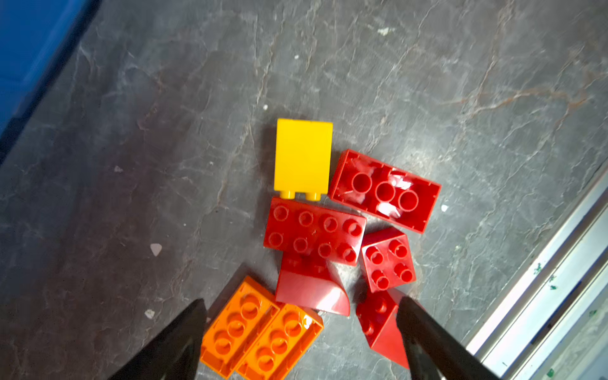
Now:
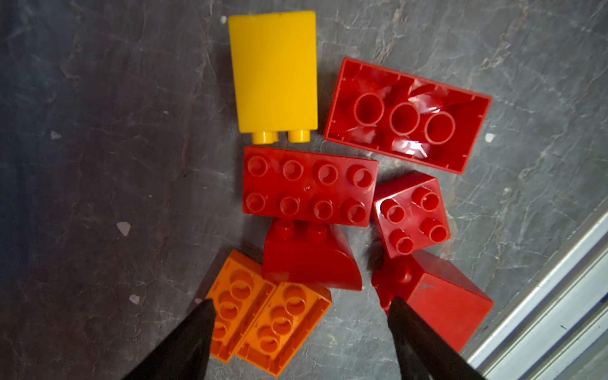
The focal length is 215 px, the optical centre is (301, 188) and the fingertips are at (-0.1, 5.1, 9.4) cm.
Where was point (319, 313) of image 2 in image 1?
[312, 336]
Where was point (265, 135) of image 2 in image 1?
[290, 193]
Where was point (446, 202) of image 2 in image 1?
[413, 252]
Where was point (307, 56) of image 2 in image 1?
[325, 150]
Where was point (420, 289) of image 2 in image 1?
[392, 319]
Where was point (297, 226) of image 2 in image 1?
[303, 260]
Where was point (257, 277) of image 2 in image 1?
[265, 301]
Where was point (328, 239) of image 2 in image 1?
[326, 273]
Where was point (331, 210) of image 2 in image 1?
[330, 250]
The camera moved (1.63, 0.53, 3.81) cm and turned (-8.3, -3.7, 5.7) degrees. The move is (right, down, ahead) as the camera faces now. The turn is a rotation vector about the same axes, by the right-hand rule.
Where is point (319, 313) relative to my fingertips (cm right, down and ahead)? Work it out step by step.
Match in image 1: (312, 336)
Lens distortion: small, but non-square pixels can throw off triangulation
Depth ≈ 12.7 cm
Right of the camera ≈ 1.0 cm
Down from the camera ≈ 6.9 cm
Offset = (right, down, depth) - fingertips = (1.0, 6.9, 12.7) - (-0.1, 5.1, 9.4) = (1.1, 1.8, 3.3) cm
Is that point where the fingertips would close? no
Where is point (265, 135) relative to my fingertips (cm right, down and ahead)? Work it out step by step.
Match in image 1: (290, 193)
Lens distortion: small
Without the rotation = (290, 193) rotated by (8.3, 3.7, -5.7) degrees = (303, 162)
Disparity in x = 303 - 265 = 38 px
Pixels from centre = 303 - 301 = 2 px
Depth = (focal length * move right - pixels from centre * move ahead) / disparity = (215 * 1.63 - 2 * 3.81) / 38 = (350.45 - 7.62) / 38 = 342.83 / 38 = 9.0 cm
Right of the camera = (x - centre x) * depth / focal length = (265 - 301) * 9.0 / 215 = -1.5 cm
Down from the camera = (y - centre y) * depth / focal length = (135 - 188) * 9.0 / 215 = -2.2 cm
Offset = (right, down, depth) - fingertips = (-1.5, -2.2, 9.0) - (-0.1, 5.1, 9.4) = (-1.4, -7.3, -0.4) cm
Is that point where the fingertips would close? no
